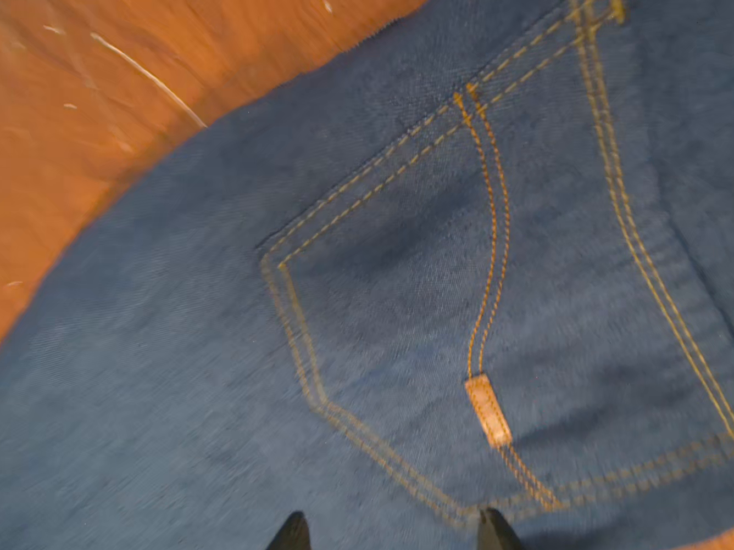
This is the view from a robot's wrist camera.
(1) With x growing to the right, is centre_x minus the pocket's x less than zero?
Solution: yes
(2) Is the horizontal gap from the pocket to the left edge bigger than half the image width?
Solution: yes
